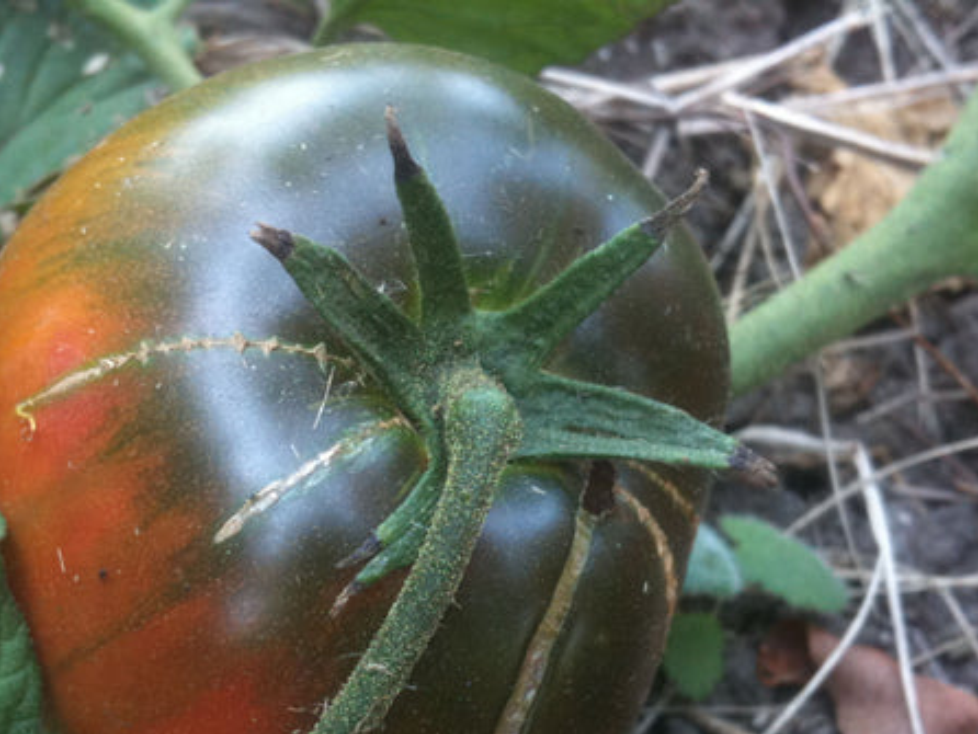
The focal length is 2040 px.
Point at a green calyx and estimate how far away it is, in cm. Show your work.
Position in the image: (494, 351)
Edge pixels: (253, 237), (770, 469)
Apparent size = √((770 - 253)² + (469 - 237)²) = 567 px
True size ≈ 5.3 cm
Depth = focal length × true size / apparent size = 2040 × 5.3 / 567 = 19.1 cm
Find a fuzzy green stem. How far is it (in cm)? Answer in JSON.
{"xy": [384, 654], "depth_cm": 18.2}
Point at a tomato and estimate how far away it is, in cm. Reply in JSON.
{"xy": [316, 454], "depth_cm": 19.5}
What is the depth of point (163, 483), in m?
0.20
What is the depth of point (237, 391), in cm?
19.6
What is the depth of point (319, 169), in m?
0.20
